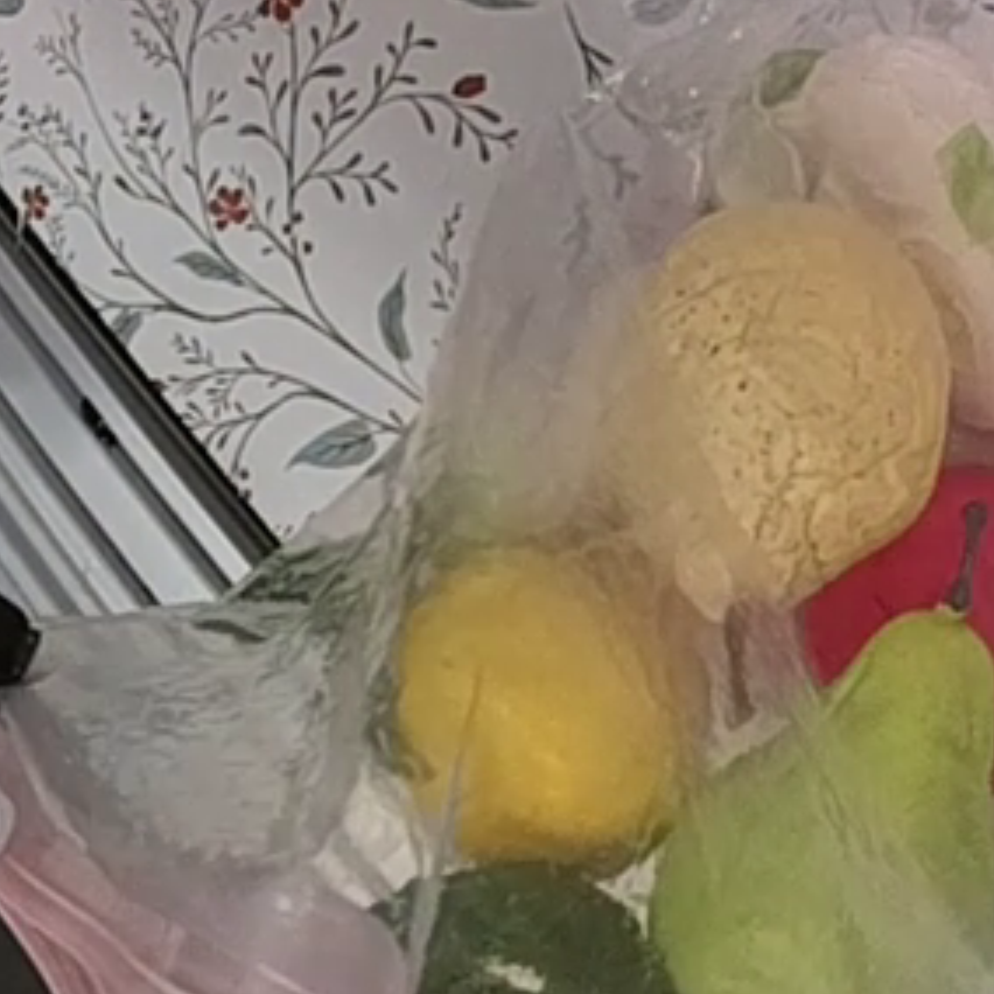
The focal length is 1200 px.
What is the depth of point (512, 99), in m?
0.361
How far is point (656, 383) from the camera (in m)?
0.212
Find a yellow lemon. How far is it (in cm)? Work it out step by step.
Location: (540, 687)
Edges: (544, 554), (544, 859)
Apparent span = 859 - 554 = 305 px
Actual span ≈ 5.6 cm
Depth = focal length × actual span / apparent span = 1200 × 5.6 / 305 = 22.0 cm
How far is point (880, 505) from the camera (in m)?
0.203
